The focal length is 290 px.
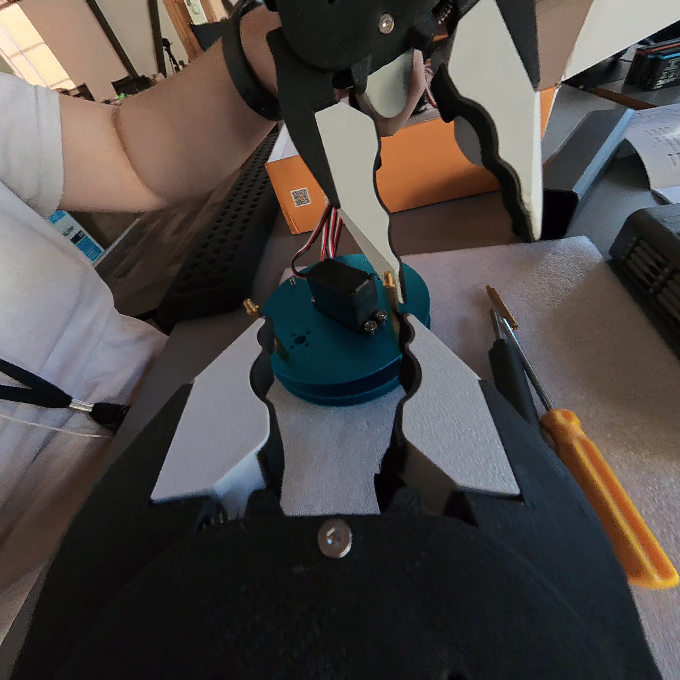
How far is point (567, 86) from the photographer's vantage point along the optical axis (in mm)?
495

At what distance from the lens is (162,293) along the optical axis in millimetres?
536

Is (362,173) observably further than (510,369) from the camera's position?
No

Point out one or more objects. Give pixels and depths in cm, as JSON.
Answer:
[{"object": "black servo", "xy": [346, 298], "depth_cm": 15.6}]

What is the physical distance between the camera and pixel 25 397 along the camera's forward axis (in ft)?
0.658

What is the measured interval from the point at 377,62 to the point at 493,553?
17.7 cm

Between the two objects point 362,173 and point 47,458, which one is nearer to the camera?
point 362,173

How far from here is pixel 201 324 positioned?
29.2 cm

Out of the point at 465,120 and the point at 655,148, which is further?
the point at 655,148

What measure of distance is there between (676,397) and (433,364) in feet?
0.508

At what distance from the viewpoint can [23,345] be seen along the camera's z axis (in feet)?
0.697

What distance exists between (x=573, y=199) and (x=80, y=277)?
17.15 inches

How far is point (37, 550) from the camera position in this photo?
0.664 feet

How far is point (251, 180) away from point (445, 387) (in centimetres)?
52.9

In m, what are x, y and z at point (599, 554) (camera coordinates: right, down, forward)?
(0.047, 0.039, 0.051)

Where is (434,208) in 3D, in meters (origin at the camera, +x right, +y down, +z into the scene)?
(0.111, -0.154, 0.335)

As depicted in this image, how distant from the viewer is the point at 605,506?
117mm

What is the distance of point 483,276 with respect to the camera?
24.0 centimetres
